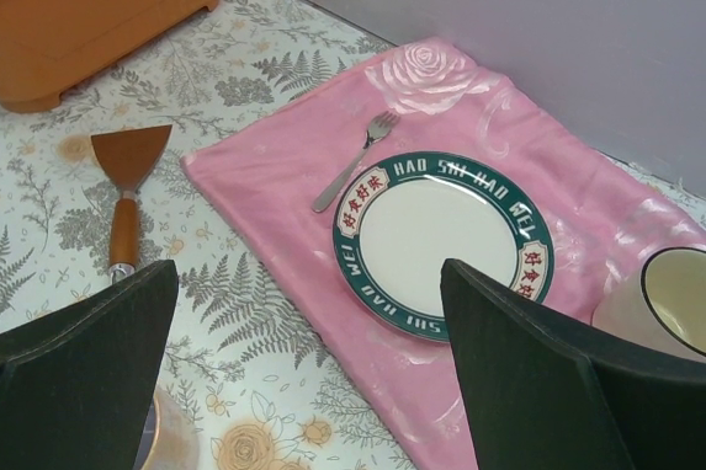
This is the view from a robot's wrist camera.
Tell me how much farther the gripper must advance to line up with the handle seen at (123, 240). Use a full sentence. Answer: Looking down the gripper's axis, the fingertips are behind the handle seen at (123, 240) by 17.7 centimeters.
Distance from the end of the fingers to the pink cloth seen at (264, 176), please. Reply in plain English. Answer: Distance from the fingertips to the pink cloth seen at (264, 176): 35.6 centimeters.
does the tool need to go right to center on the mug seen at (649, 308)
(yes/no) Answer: Yes
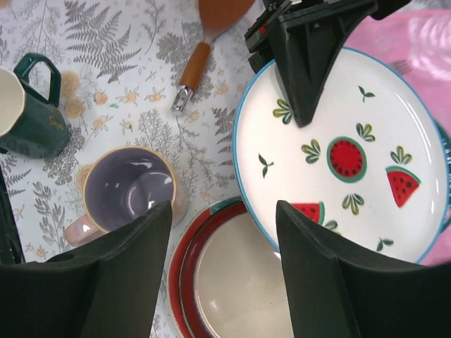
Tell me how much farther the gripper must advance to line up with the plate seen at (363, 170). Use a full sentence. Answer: Looking down the gripper's axis, the fingertips are behind the plate seen at (363, 170) by 7.5 centimeters.
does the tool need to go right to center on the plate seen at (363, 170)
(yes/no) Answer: Yes
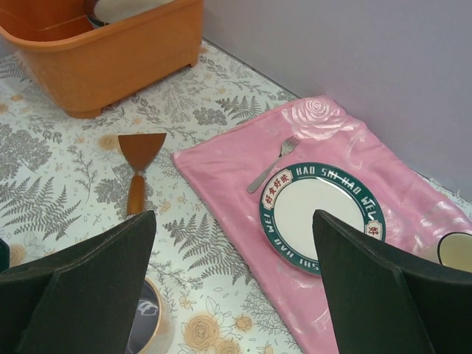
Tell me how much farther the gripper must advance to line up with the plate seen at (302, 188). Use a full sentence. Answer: Looking down the gripper's axis, the fingertips are behind the plate seen at (302, 188) by 22.7 centimeters.
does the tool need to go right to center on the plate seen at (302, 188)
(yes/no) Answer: Yes
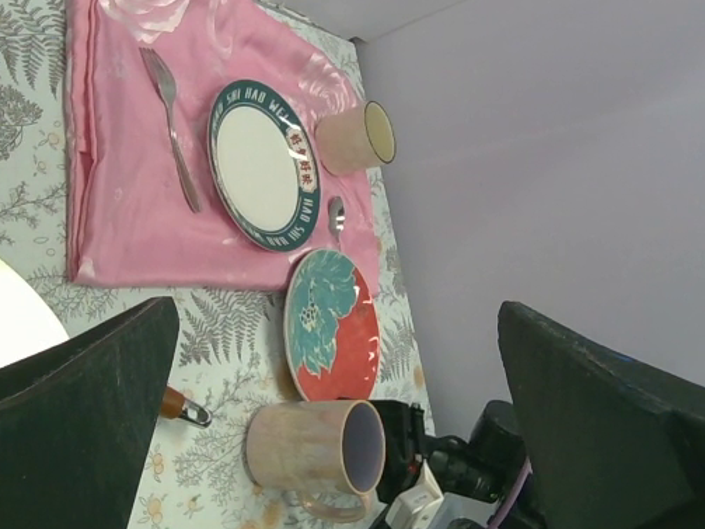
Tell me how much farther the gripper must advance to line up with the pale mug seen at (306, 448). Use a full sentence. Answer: Looking down the gripper's axis, the fingertips are behind the pale mug seen at (306, 448) by 9.8 centimeters.
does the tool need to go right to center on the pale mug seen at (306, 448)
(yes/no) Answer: No
